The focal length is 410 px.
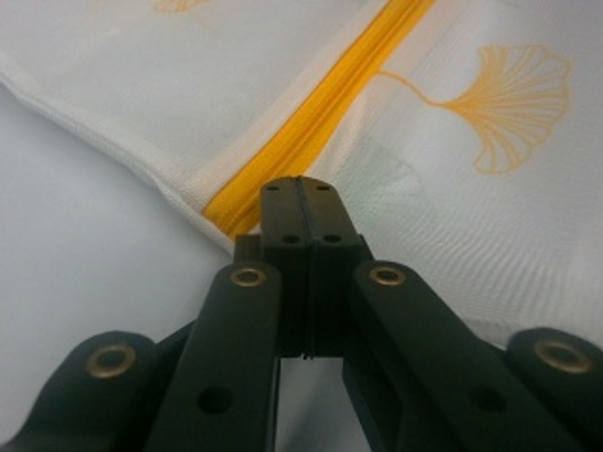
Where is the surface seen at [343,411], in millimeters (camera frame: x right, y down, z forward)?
(10, 43, 95)

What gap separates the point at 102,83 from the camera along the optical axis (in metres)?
0.13

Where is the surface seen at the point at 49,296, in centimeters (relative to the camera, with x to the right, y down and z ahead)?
(-6.6, 1.9, 10.1)

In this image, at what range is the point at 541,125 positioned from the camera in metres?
0.14

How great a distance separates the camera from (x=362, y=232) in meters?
0.12

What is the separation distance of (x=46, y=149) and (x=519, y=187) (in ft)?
0.47

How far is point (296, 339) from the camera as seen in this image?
0.274 ft

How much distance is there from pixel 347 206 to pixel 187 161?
0.163 ft

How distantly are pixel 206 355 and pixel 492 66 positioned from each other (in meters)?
0.14

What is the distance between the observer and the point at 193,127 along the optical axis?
0.13 m

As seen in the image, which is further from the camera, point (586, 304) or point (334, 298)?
point (586, 304)

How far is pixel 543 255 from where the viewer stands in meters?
0.12

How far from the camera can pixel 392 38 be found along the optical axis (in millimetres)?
150

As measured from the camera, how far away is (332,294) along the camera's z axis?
8.1cm

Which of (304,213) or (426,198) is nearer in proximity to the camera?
(304,213)

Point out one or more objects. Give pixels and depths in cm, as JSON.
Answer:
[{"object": "zipper", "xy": [340, 93], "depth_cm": 13.7}]

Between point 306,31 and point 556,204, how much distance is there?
101mm

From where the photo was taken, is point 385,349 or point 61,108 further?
point 61,108
